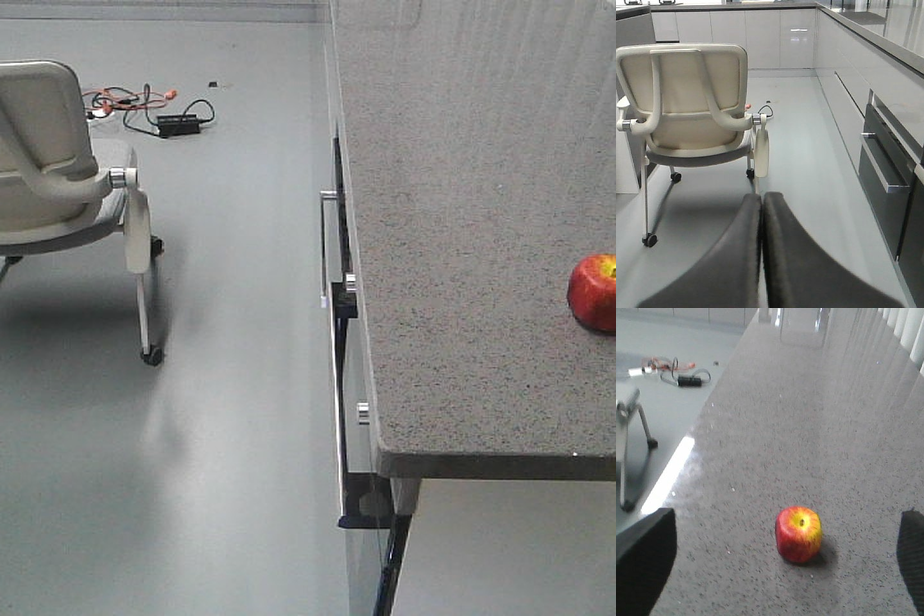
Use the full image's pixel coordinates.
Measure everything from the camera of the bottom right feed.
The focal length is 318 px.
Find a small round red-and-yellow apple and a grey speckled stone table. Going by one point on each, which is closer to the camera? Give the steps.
Small round red-and-yellow apple: pixel (798, 534), depth ≈ 43.3 cm
Grey speckled stone table: pixel (810, 424), depth ≈ 78.7 cm
Depths: 43.3 < 78.7
Closer to the camera: small round red-and-yellow apple
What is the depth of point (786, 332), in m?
1.350
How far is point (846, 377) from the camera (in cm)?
105.2
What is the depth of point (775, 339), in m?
1.264
